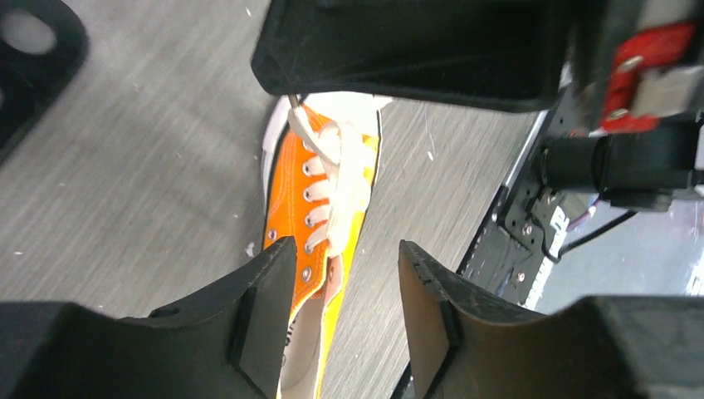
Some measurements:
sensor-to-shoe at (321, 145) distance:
22.7 centimetres.
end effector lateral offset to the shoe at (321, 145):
1.6 centimetres left.
